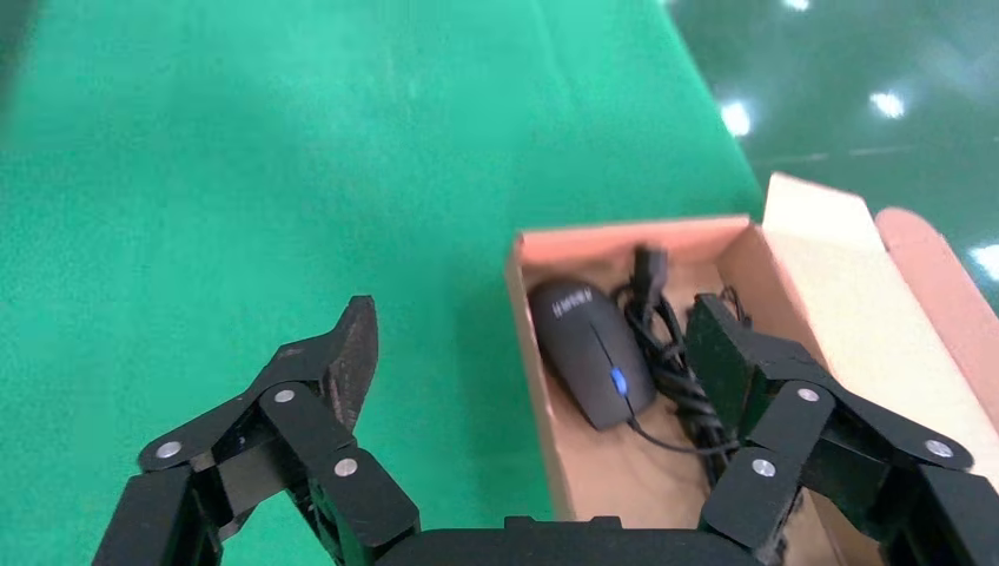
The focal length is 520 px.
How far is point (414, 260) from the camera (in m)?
0.357
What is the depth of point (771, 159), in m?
0.468
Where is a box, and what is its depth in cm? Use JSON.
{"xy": [809, 270], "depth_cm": 37.9}
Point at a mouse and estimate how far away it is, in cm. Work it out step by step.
Position in the image: (588, 344)
Edge pixels: (555, 279), (624, 421)
Apparent size = sqrt((624 - 555)**2 + (421 - 279)**2) = 158 px
Physical size ~ 9.6 cm
Depth = focal length * physical size / apparent size = 520 * 9.6 / 158 = 31.6 cm
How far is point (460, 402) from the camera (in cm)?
31.5
